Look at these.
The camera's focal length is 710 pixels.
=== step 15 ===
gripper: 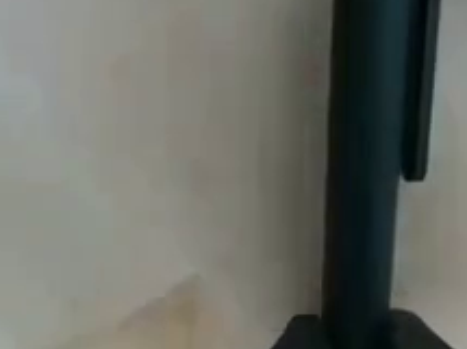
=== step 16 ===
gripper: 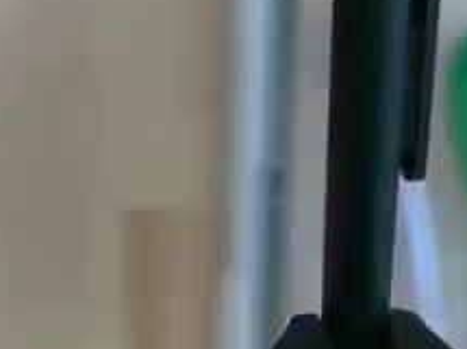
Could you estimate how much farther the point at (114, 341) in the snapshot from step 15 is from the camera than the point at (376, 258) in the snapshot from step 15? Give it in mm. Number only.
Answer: 22
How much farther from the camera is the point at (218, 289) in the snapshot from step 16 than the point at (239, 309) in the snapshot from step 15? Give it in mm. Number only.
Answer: 67
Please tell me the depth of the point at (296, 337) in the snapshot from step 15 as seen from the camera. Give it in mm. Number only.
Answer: 95
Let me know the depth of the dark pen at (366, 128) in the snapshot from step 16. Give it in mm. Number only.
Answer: 93
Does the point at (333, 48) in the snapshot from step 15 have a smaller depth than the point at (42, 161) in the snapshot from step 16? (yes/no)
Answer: yes
